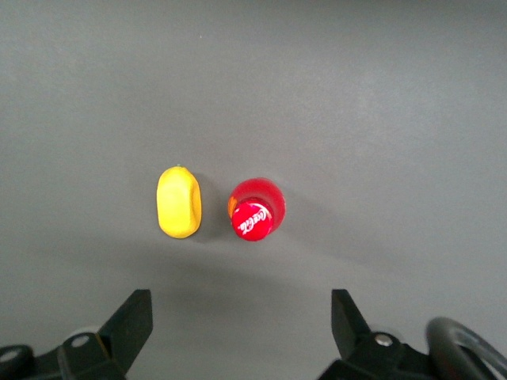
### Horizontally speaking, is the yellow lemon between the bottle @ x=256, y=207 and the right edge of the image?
no

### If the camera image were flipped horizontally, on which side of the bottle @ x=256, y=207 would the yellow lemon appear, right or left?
right

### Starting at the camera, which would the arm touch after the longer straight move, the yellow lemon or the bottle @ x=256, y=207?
the yellow lemon

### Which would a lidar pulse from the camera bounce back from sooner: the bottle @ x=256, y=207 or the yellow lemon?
the bottle

